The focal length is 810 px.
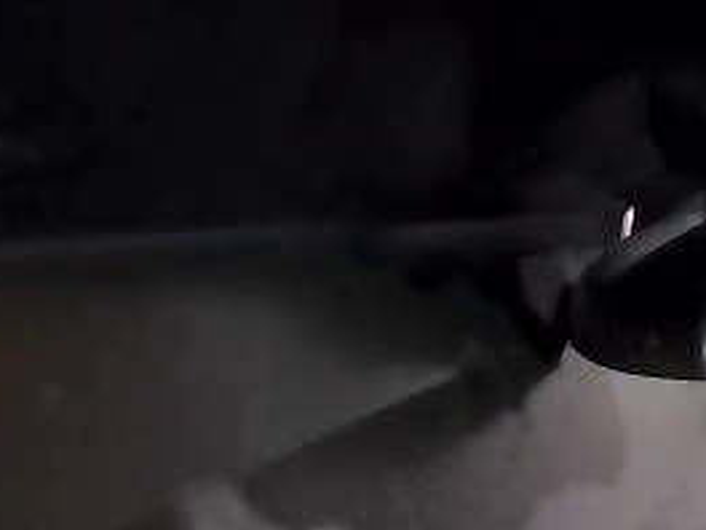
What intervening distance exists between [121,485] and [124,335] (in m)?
0.017

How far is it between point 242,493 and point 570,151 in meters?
0.050

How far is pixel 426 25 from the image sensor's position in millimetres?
79

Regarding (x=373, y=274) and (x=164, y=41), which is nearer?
(x=164, y=41)

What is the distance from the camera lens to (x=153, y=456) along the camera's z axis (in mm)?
79

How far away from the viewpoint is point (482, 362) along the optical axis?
109 mm

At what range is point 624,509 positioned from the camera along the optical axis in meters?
0.125

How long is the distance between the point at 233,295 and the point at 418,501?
33mm

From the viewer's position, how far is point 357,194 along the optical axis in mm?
96

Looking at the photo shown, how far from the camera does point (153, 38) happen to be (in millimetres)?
72

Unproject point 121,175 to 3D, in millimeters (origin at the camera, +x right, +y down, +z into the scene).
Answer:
(-24, -9, 85)

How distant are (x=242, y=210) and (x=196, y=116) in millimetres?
15

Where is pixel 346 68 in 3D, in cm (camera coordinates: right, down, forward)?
(-0.1, -1.9, 8.4)

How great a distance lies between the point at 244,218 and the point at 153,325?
18 millimetres

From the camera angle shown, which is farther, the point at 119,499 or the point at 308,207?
the point at 308,207

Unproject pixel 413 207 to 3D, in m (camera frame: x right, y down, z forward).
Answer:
(0.007, -0.007, 0.098)

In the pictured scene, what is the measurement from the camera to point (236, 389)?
0.088 metres

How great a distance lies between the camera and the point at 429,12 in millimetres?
77

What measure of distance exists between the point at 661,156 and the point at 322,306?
0.041m

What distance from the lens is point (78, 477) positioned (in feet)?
0.240

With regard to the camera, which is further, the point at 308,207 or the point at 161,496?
the point at 308,207
